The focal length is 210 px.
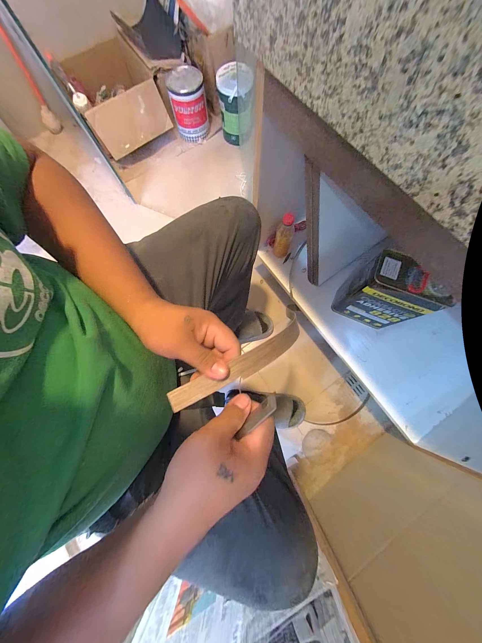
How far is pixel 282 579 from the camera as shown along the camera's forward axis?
27.6 cm

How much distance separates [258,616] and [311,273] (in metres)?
0.72

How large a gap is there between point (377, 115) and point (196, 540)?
397 millimetres

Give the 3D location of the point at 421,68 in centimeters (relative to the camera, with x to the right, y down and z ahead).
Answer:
(13.2, -18.6, 15.7)

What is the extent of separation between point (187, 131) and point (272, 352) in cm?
127.0

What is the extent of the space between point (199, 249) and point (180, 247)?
3.6cm

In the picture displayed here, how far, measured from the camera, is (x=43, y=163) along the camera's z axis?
24.6 cm

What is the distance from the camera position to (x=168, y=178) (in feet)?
3.57

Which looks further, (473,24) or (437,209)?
(437,209)

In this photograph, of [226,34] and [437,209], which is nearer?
[437,209]

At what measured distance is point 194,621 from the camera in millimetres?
389

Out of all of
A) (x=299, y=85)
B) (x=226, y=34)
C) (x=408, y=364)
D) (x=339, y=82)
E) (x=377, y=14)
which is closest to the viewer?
(x=377, y=14)

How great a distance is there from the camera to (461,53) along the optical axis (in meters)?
0.14

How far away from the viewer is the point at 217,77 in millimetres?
872

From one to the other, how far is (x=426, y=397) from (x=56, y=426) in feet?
2.79

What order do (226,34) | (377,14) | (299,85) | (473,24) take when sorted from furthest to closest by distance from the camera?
(226,34) → (299,85) → (377,14) → (473,24)

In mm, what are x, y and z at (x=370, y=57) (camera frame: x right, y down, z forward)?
(107, -217, 176)

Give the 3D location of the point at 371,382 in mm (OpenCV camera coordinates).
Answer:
(388, 182, 636)

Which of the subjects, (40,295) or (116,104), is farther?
(116,104)

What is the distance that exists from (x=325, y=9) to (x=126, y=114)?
1135mm

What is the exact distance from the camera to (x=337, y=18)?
17.9cm

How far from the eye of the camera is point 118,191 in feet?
3.15

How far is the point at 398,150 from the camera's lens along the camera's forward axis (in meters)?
0.20
